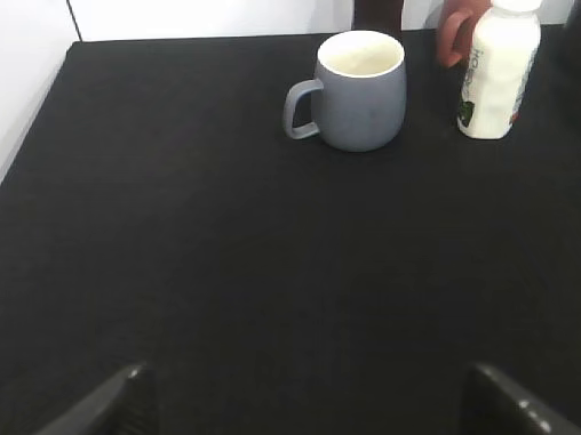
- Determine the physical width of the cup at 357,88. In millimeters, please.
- Best guess: 86 millimeters.
